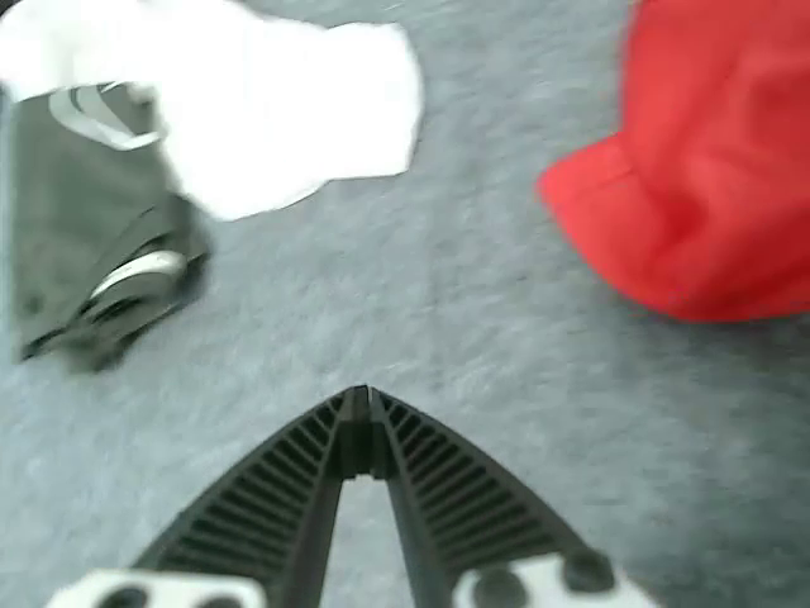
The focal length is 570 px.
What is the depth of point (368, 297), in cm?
31.0
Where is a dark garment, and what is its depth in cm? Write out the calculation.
Pixel: (89, 241)
Opposite edges: (107, 82), (111, 361)
Apparent size = sqrt((111 - 107)^2 + (361 - 82)^2) = 279 px
Actual size ≈ 18.1 cm
Depth = focal length * actual size / apparent size = 570 * 18.1 / 279 = 37.0 cm
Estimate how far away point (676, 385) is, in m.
0.251
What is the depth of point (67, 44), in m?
0.369
